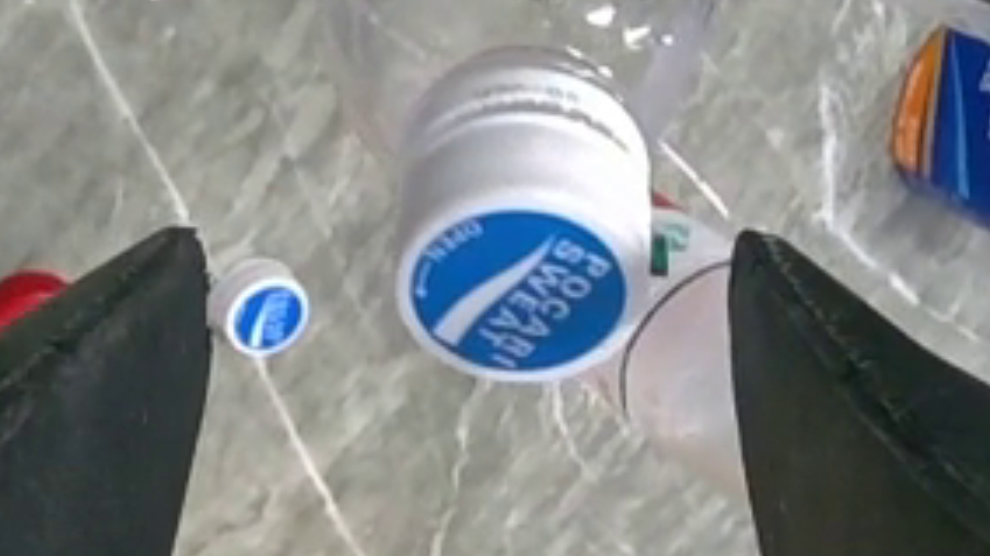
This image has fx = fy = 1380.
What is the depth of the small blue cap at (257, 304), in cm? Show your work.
True size ≈ 3.5 cm
Edge pixels: (229, 267), (290, 348)
Size in pixels = √((290 − 229)² + (348 − 267)²) = 101 px
Depth = focal length × true size ÷ size in pixels = 1380 × 3.5 ÷ 101 = 47.8 cm
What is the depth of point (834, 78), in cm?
58.7
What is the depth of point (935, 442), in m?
0.087
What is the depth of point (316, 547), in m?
0.530
